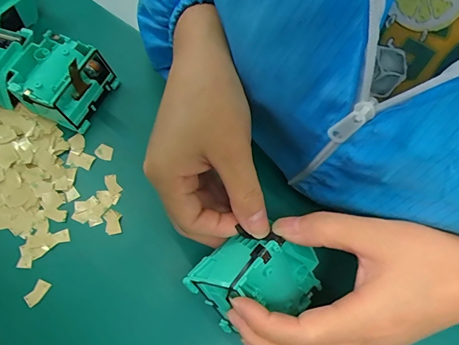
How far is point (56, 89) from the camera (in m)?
0.329
